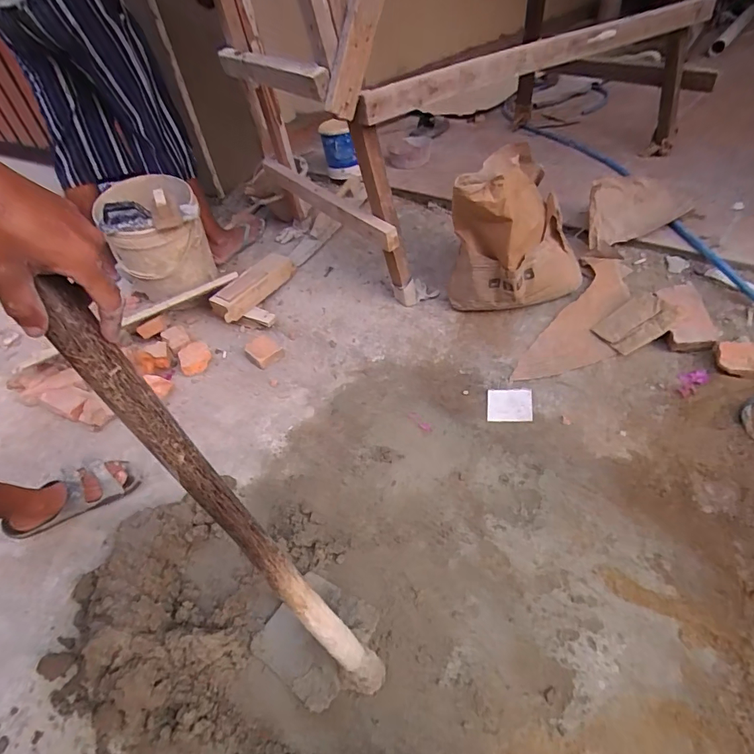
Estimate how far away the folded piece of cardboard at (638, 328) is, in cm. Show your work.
Endpoints: (610, 346), (667, 303)
Real span: about 17.6 cm
Span in the image = sqrt((667 - 610)^2 + (346 - 303)^2) = 71 px
Focal length: about 440 px
Depth = focal length * real span / span in the image = 440 * 17.6 / 71 = 109.1 cm
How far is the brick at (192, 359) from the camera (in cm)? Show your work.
Endpoints: (194, 341), (194, 376)
Real span: about 10.8 cm
Span in the image = 376 - 341 = 35 px
Depth = focal length * real span / span in the image = 440 * 10.8 / 35 = 135.8 cm
